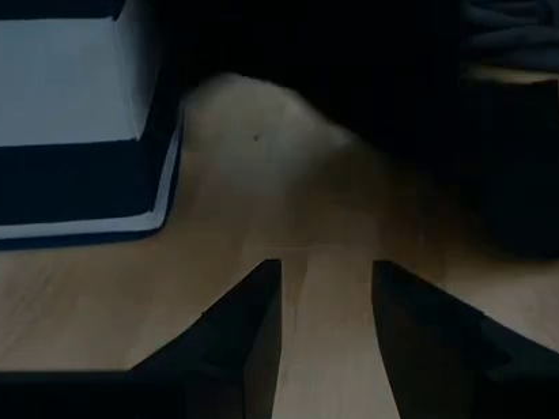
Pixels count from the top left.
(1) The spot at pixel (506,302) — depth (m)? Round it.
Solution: around 0.26 metres
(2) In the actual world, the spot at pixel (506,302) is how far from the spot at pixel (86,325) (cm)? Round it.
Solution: around 25 centimetres
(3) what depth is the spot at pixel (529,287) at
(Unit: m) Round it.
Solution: around 0.27 metres
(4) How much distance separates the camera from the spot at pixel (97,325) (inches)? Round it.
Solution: around 10 inches
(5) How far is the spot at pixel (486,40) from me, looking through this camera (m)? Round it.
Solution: around 0.40 metres
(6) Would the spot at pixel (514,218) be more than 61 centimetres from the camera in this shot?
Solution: no
